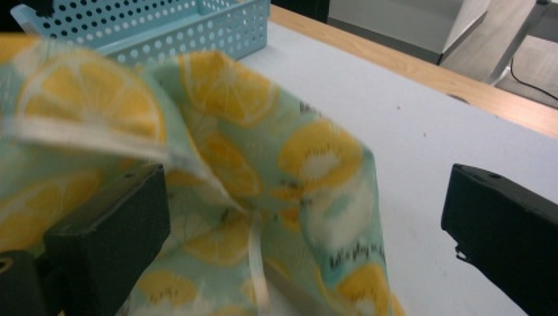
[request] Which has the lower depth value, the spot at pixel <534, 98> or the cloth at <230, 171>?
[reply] The cloth at <230, 171>.
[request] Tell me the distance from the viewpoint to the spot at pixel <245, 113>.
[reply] Maybe 15.7 cm.
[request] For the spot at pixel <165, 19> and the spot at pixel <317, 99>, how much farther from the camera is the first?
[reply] by 14.7 cm
